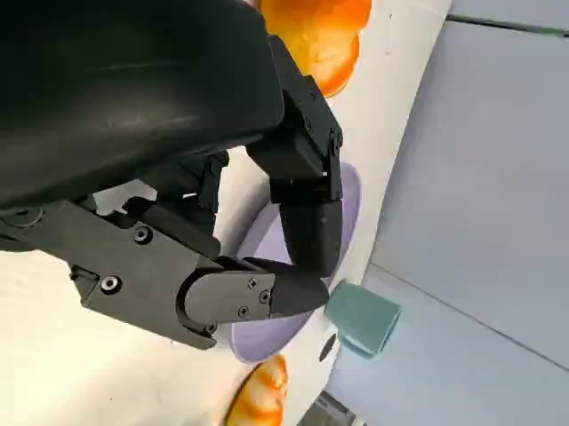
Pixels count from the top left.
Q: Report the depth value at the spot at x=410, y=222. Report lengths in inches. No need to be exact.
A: Roughly 22 inches from the viewpoint.
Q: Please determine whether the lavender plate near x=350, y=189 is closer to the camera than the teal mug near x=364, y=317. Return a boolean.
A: True
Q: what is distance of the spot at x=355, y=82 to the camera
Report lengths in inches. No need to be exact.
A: It's 13 inches away.
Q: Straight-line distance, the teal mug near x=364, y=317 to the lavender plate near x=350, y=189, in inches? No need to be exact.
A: Just about 9 inches.
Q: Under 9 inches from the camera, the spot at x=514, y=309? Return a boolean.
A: False
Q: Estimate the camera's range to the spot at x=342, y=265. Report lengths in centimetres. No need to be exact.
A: About 53 centimetres.
